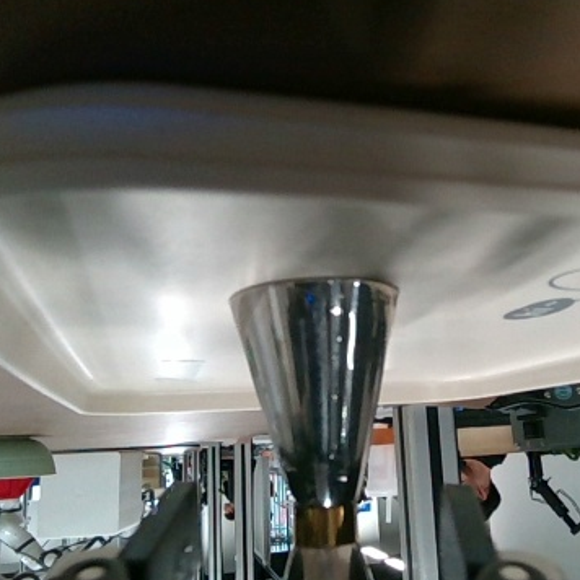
What distance is the small shiny metal conical cup from the robot's fingertips in centimeters?

6.1 cm.

